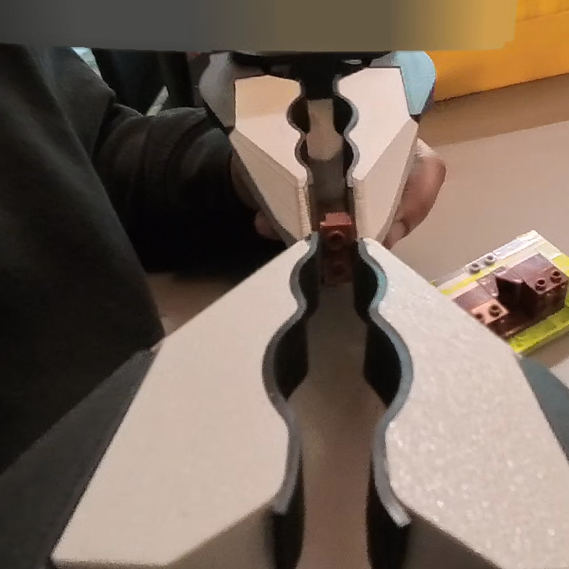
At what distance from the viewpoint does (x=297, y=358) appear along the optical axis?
0.348ft

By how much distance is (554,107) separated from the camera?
1.370ft

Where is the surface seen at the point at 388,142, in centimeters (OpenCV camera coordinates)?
(3.4, -4.6, 18.6)

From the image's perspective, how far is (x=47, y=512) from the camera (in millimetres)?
72

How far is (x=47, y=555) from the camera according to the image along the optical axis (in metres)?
0.07

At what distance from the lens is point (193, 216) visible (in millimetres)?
372

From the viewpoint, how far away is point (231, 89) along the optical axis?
8.93 inches

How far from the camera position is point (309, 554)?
0.684ft

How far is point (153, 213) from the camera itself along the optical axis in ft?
1.26

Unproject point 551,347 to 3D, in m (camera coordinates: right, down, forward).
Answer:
(0.118, 0.028, 0.246)

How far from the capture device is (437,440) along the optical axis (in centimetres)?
7.7
